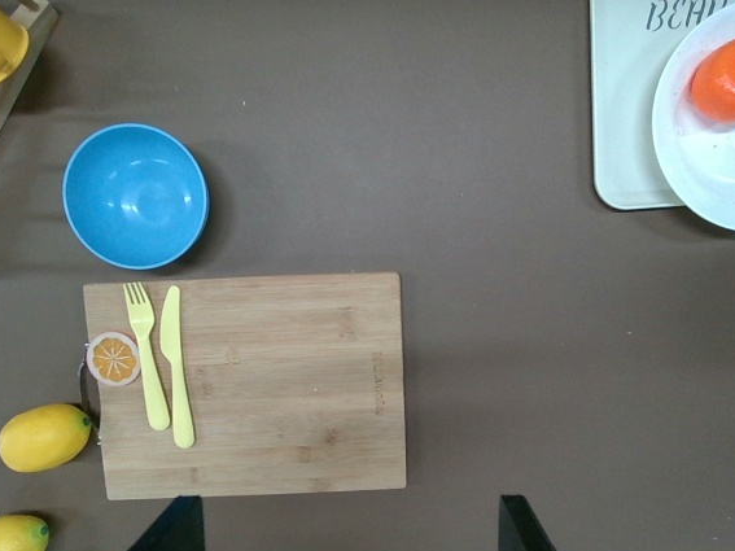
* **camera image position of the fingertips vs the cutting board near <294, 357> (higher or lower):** lower
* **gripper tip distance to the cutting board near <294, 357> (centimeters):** 37.9
